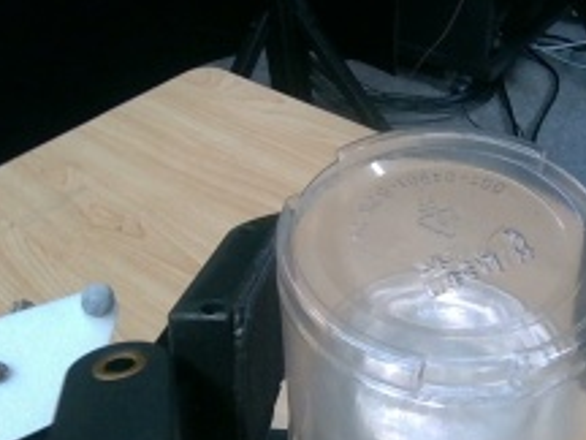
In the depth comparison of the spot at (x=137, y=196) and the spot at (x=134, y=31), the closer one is the spot at (x=137, y=196).
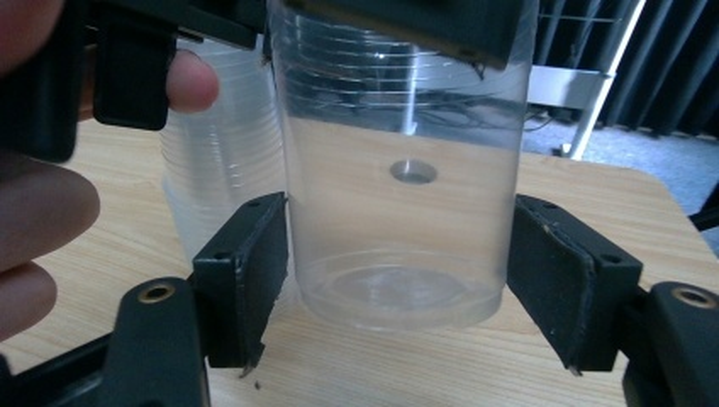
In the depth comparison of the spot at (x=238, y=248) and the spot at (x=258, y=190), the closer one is the spot at (x=238, y=248).
